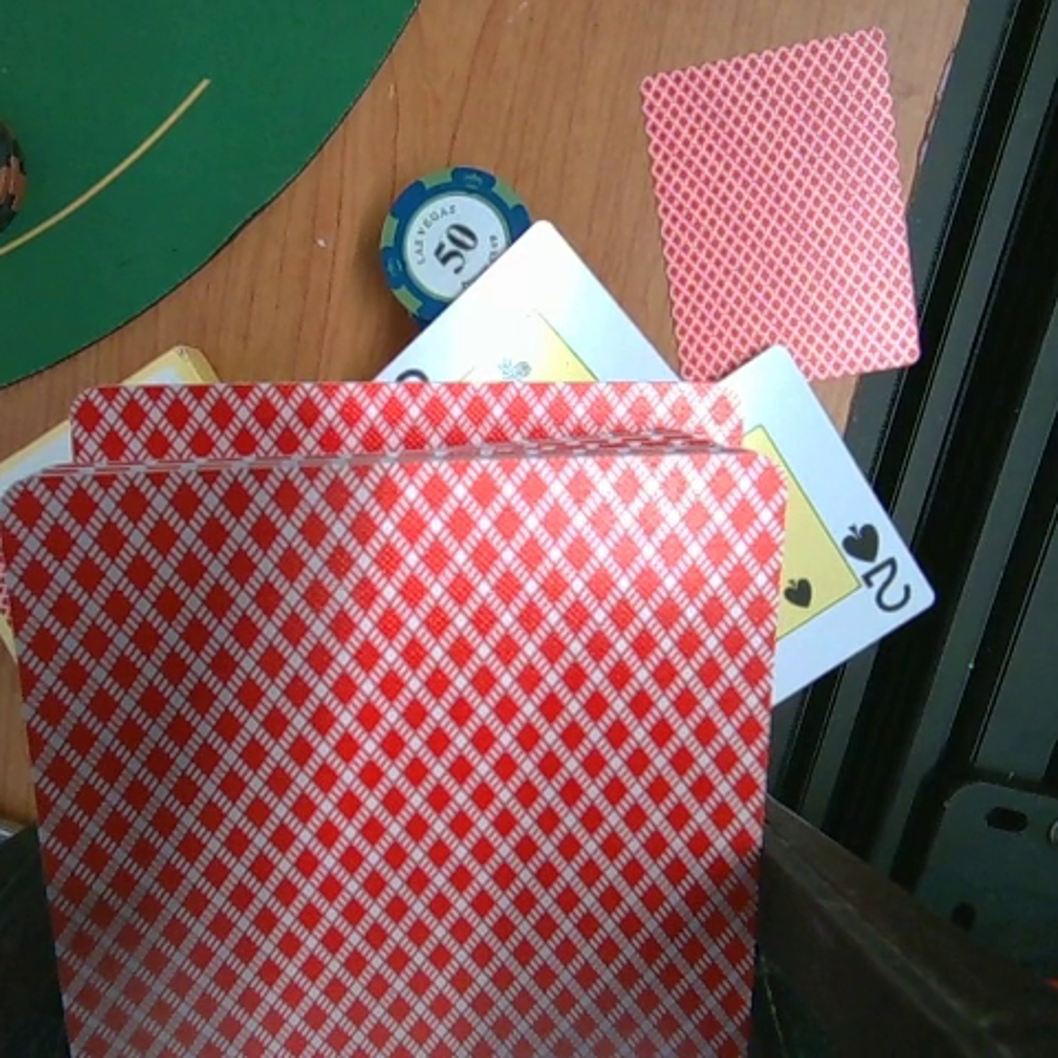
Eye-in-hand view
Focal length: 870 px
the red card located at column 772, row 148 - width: 0.062 m
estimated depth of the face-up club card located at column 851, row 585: 0.243 m
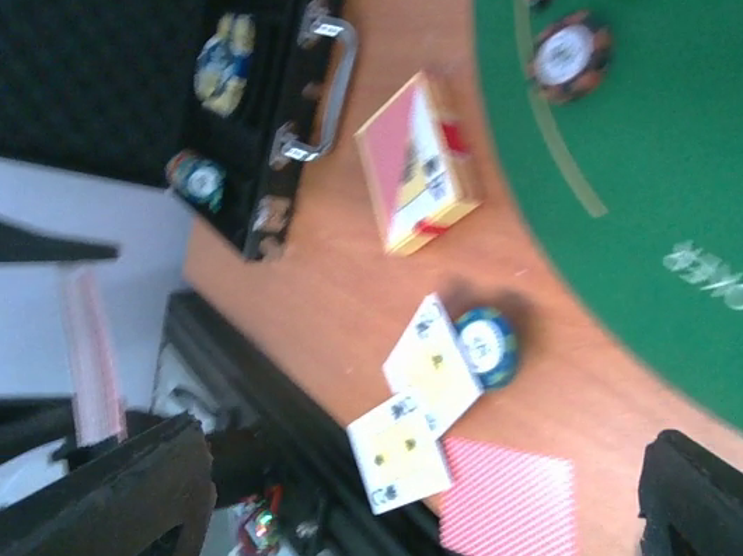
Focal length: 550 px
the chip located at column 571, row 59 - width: 0.040 m
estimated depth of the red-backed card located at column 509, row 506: 0.288 m
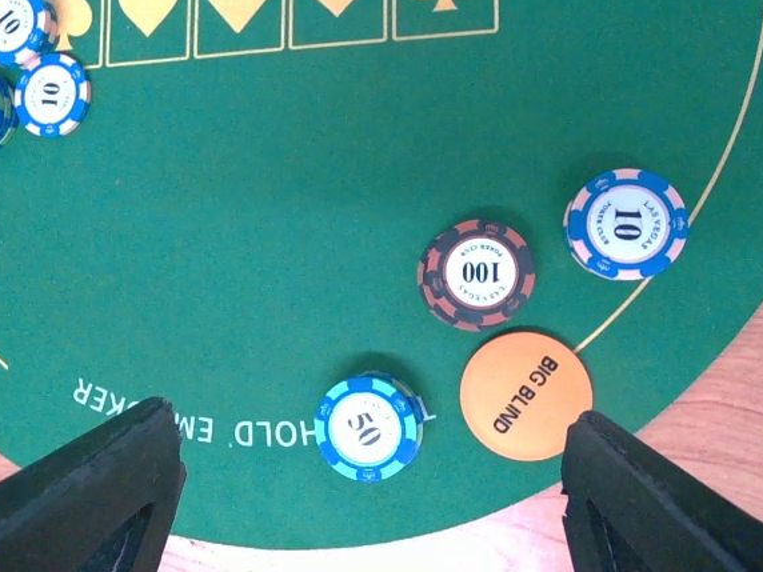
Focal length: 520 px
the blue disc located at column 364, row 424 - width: 0.040 m
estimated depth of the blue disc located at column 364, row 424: 0.201 m
